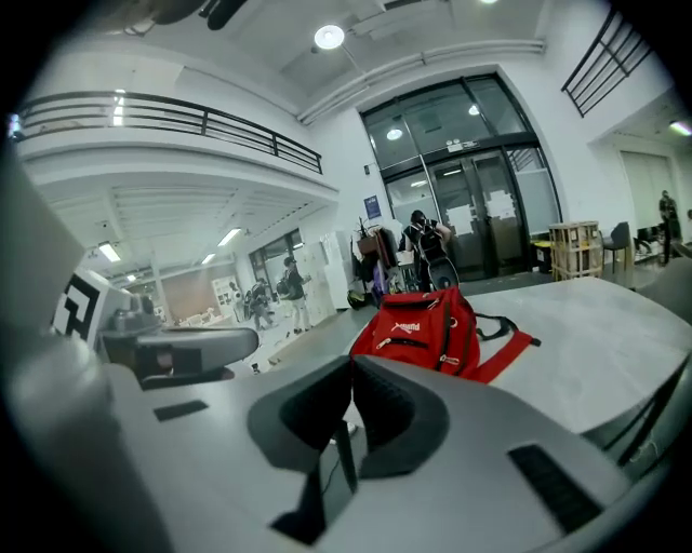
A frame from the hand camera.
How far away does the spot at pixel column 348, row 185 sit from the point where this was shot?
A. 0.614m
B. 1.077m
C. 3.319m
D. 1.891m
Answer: C
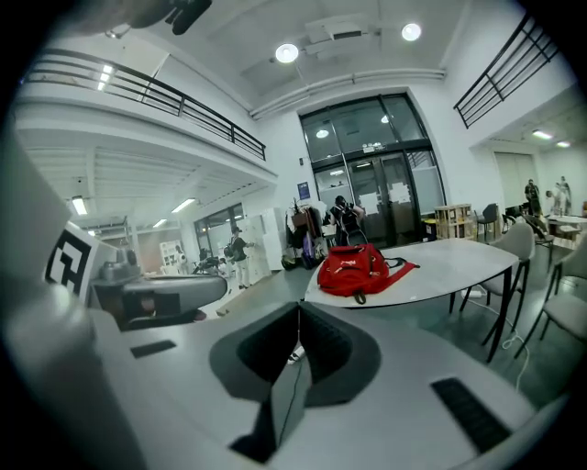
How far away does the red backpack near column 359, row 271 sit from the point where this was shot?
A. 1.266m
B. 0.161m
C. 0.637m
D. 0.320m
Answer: C
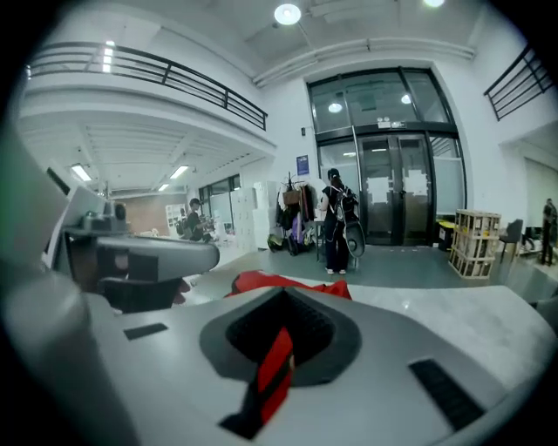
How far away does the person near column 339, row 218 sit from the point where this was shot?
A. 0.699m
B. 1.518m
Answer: B
